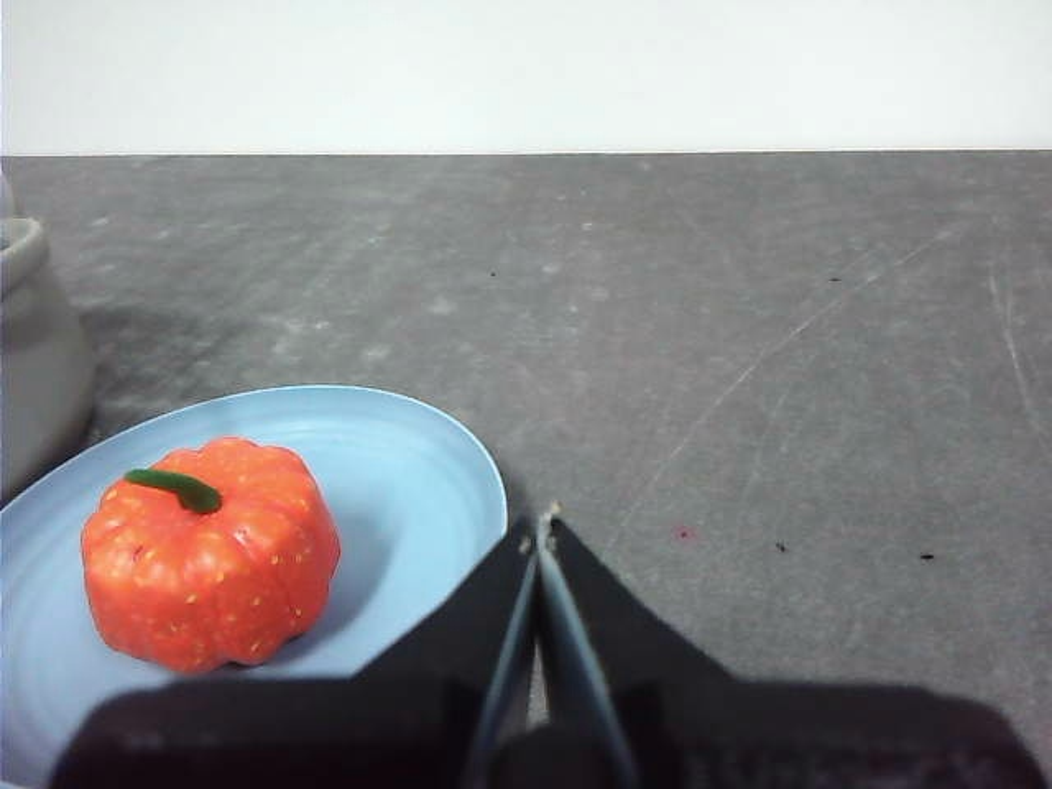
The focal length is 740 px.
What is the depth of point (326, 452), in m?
0.339
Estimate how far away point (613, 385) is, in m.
0.381
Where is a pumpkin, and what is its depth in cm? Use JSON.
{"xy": [211, 554], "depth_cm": 22.2}
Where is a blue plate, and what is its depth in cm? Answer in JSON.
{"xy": [411, 477], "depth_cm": 32.2}
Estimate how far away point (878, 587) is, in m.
0.265
